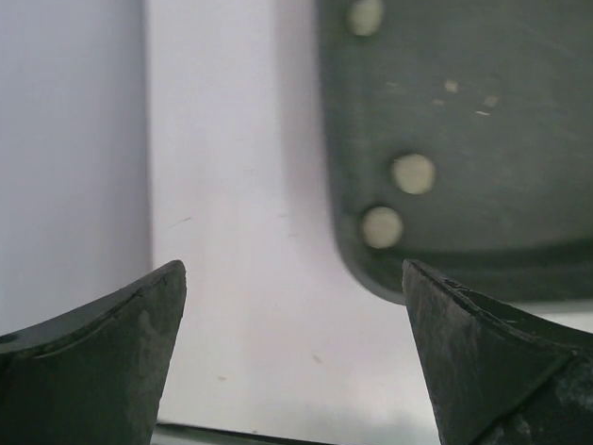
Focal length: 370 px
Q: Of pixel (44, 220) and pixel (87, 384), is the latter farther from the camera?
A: No.
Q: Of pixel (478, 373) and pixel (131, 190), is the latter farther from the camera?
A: Yes.
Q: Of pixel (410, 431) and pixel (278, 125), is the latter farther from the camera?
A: Yes.
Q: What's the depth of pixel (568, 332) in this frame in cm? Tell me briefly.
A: From the lens, pixel (568, 332) is about 7.7 centimetres away.
